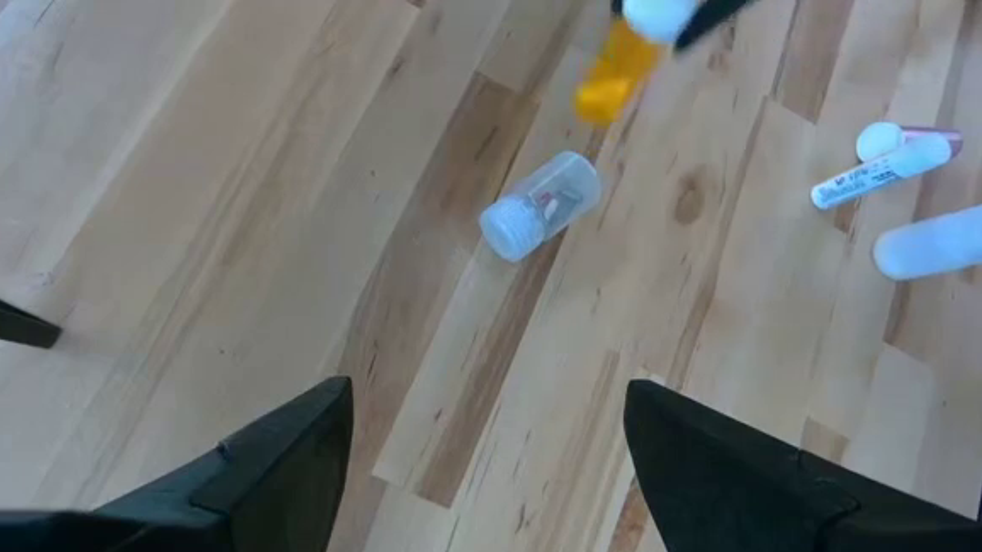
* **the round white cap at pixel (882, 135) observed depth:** 35.8 centimetres
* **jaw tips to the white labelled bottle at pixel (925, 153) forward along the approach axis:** 20.9 centimetres
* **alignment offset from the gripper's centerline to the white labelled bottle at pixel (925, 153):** right: 24.5 centimetres, up: 3.5 centimetres
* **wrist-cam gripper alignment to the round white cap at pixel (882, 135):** right: 27.3 centimetres, up: 4.2 centimetres
